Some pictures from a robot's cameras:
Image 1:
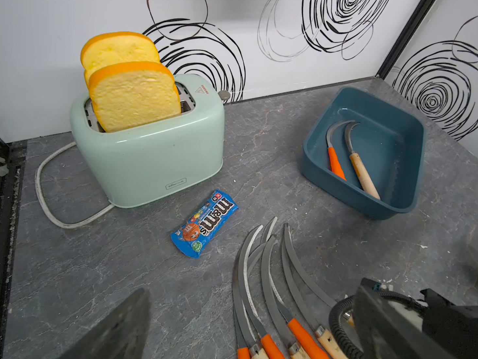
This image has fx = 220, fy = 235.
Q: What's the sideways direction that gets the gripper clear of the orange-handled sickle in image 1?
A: left
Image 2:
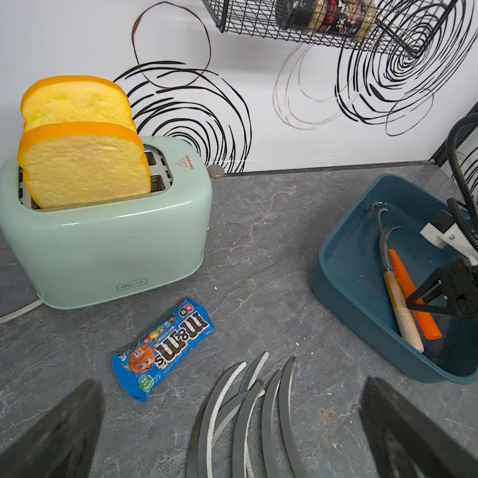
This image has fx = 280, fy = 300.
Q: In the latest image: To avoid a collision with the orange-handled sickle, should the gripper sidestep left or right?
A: left
